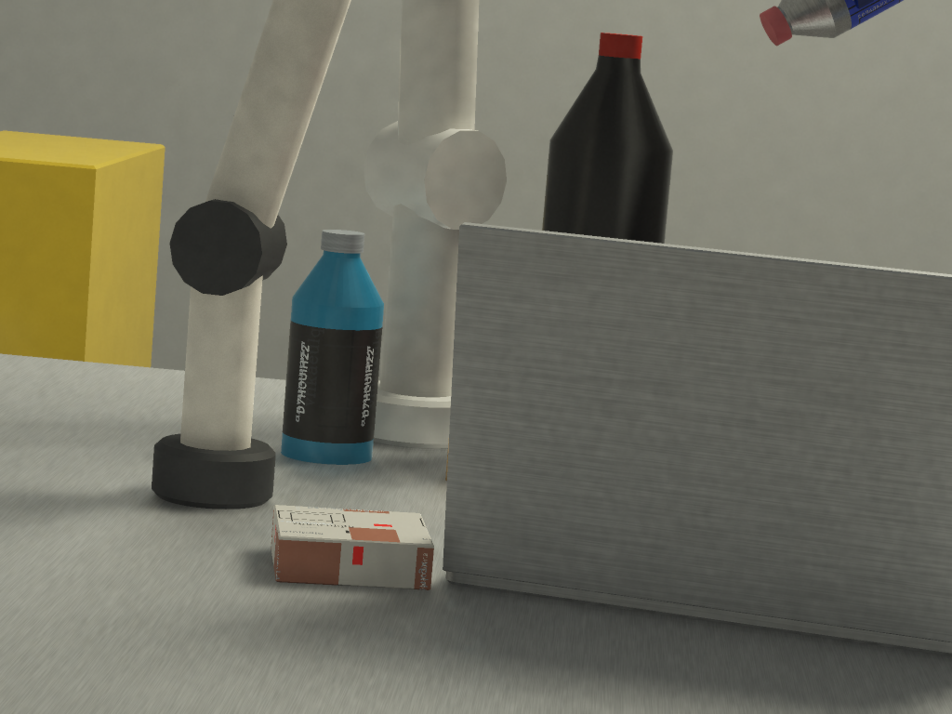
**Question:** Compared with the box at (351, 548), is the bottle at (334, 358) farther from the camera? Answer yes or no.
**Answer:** yes

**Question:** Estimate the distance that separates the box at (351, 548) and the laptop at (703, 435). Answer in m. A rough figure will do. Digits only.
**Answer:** 0.2

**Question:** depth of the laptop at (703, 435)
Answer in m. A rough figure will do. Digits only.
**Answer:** 1.4

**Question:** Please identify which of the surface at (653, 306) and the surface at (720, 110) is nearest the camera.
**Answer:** surface at (653, 306)

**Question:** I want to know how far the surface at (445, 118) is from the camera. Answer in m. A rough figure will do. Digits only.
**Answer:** 1.8

